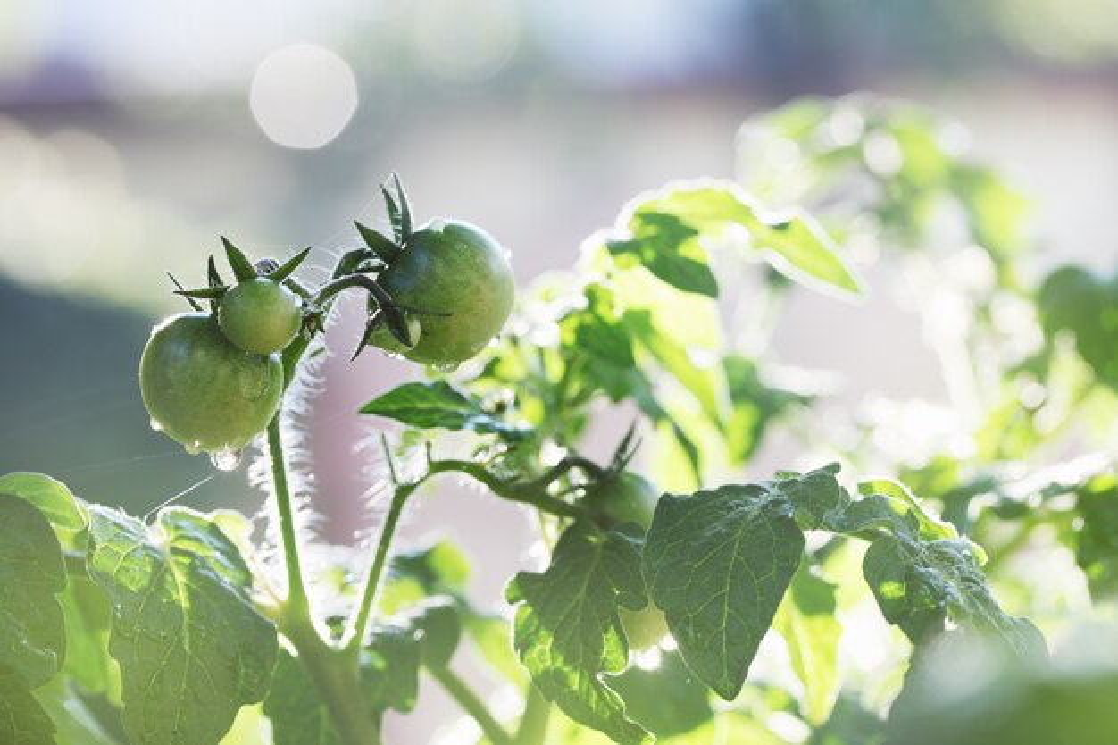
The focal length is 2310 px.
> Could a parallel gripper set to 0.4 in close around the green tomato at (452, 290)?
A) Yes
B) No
B)
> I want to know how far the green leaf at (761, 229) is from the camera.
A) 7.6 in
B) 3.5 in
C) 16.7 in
C)
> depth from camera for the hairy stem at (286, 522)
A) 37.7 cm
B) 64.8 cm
A)
